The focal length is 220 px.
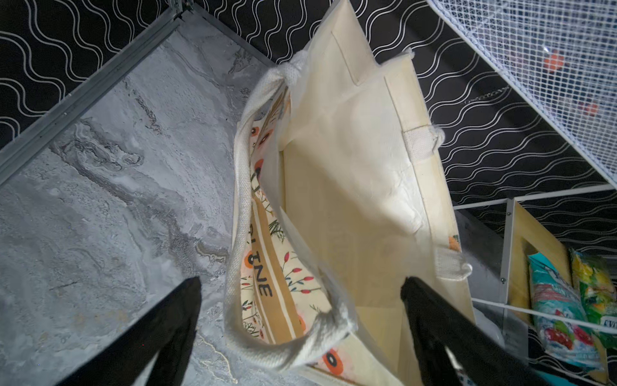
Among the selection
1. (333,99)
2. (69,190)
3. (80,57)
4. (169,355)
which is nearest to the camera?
(169,355)

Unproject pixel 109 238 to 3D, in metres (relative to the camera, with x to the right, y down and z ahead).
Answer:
(-0.285, 0.077, 0.317)

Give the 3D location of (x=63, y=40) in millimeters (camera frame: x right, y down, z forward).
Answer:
(-343, -189, 307)

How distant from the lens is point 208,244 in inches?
14.28

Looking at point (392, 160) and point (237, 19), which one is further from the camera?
point (237, 19)

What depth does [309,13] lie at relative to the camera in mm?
418

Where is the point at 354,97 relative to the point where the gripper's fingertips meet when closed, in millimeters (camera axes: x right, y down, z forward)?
(61, -146, 163)

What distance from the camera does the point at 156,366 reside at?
7.9cm

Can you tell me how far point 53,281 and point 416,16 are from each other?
63.7 cm

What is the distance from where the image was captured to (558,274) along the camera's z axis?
40.5cm

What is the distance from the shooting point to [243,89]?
1.559 ft

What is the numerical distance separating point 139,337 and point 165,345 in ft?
0.042

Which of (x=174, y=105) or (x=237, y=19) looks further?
(x=237, y=19)

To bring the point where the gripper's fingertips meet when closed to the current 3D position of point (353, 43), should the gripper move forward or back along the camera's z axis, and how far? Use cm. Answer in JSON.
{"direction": "forward", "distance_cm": 13.0}

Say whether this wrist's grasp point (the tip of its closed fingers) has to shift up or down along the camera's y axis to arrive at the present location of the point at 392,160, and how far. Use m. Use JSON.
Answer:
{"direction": "up", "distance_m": 0.077}

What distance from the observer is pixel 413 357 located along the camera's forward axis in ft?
0.687

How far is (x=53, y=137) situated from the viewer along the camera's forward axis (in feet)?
1.080

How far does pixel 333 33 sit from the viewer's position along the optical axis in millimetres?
213

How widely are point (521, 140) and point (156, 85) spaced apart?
27.69 inches

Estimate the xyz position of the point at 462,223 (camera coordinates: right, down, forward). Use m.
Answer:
(0.447, 0.108, 0.605)

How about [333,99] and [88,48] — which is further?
[88,48]

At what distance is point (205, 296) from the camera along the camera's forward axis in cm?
34.2

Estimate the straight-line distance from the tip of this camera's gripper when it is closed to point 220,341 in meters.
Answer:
0.324

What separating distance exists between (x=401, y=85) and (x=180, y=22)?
0.496 m

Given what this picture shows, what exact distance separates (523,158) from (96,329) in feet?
2.517

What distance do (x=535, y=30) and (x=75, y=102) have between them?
61.1 cm

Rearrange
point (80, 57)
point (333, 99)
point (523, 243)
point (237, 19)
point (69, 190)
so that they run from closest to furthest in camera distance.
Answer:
point (333, 99), point (69, 190), point (80, 57), point (523, 243), point (237, 19)
